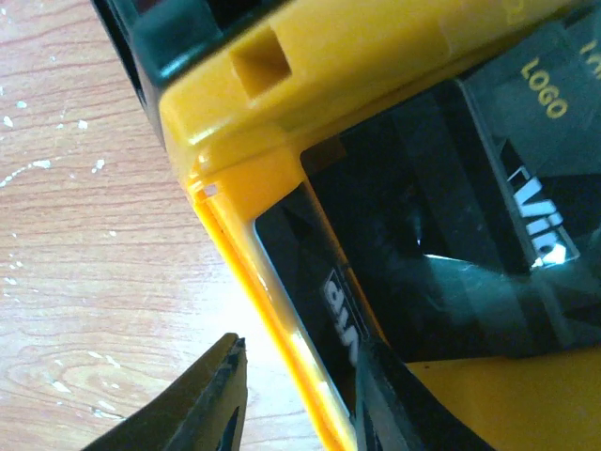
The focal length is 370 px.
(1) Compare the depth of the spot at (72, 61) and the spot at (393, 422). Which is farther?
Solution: That would be the spot at (72, 61).
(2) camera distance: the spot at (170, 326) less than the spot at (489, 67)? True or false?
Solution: false
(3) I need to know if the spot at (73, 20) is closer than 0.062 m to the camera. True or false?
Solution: false
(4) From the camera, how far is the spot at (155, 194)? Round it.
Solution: Roughly 0.16 m.
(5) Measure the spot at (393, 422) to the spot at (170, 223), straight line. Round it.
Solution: approx 0.12 m
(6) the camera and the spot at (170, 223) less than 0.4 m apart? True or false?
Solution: true
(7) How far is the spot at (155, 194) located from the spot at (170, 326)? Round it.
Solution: Roughly 0.07 m in a straight line.
